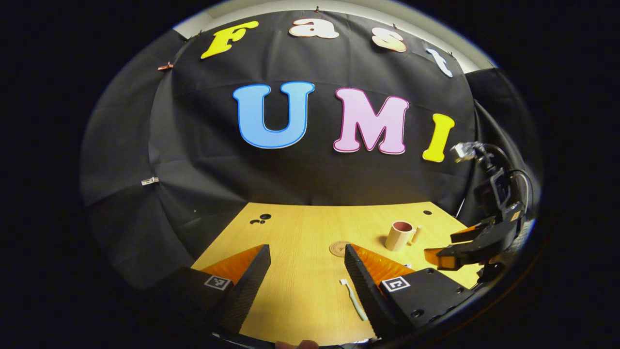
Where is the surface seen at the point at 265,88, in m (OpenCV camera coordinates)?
(-0.176, -0.412, 0.509)

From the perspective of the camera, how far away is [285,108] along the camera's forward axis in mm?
558

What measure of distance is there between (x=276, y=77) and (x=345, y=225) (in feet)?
2.50

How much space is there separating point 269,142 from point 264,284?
58.2 centimetres

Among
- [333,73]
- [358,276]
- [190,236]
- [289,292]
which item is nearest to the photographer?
[358,276]

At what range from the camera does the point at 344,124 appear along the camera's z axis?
1.969ft

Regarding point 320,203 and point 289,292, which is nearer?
point 289,292

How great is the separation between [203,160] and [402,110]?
3.226 ft

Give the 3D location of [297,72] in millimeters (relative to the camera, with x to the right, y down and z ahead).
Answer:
(-48, -491, 489)

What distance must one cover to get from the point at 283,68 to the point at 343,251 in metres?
0.82

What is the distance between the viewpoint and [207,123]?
1.770ft

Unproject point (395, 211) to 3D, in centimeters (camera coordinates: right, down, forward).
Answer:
(45.8, 19.7, 72.6)

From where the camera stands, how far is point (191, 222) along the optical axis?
0.60 meters

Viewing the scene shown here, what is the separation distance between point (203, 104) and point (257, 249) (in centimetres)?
71.8

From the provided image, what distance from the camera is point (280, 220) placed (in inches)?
25.53

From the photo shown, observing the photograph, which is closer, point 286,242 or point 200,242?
point 286,242

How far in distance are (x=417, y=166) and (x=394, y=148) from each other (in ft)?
0.70

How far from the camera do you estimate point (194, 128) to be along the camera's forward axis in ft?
1.76

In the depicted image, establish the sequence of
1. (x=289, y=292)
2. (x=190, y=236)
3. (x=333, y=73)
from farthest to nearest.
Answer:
(x=190, y=236), (x=333, y=73), (x=289, y=292)

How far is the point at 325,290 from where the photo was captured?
0.31 meters

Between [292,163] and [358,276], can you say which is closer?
[358,276]

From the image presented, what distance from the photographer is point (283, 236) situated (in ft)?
1.79

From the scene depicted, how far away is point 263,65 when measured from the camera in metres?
0.46
